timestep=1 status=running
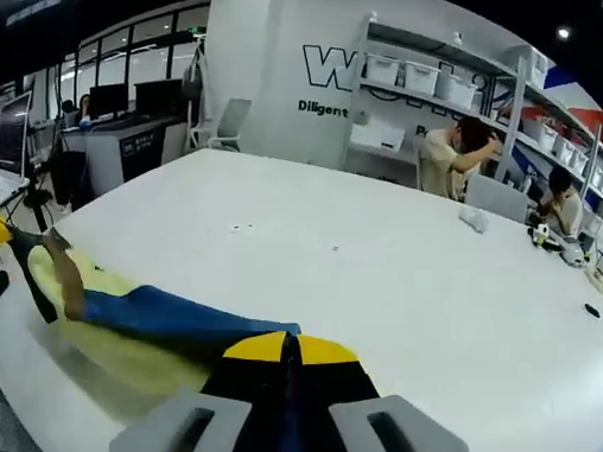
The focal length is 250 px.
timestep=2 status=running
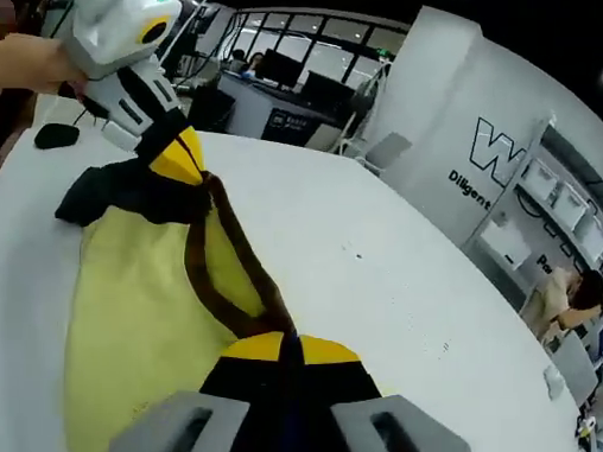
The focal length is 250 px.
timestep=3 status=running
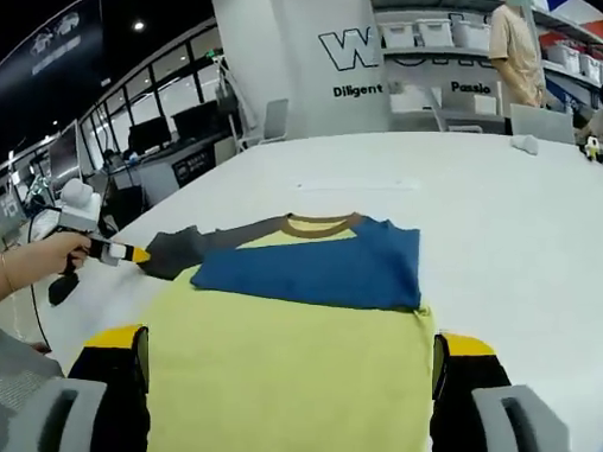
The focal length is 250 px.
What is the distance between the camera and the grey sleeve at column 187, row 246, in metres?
0.43 m

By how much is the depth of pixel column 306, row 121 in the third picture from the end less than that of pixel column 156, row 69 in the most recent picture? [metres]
0.66 m

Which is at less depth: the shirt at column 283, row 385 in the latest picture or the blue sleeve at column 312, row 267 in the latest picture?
the shirt

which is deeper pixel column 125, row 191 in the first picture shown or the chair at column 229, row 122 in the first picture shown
the chair at column 229, row 122 in the first picture shown

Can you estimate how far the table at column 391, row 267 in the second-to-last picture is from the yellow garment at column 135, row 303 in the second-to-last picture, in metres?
0.42 m

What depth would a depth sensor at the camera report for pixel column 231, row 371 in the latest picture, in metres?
0.21 m

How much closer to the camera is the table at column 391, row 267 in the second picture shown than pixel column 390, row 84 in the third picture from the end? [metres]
1.26 m

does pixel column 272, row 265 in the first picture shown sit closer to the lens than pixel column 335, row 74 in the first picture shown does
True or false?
true

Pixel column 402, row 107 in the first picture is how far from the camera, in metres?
2.25 m

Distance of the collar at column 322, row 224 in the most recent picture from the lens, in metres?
0.41 m

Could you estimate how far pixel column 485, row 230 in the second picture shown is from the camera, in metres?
1.50 m

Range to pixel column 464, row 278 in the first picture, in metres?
0.51 m

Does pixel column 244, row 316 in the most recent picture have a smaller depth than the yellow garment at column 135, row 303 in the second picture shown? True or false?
false

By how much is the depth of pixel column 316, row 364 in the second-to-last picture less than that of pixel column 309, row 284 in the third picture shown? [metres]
0.22 m

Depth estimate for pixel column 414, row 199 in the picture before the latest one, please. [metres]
2.43 m

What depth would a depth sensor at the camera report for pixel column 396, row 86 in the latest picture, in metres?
1.90 m

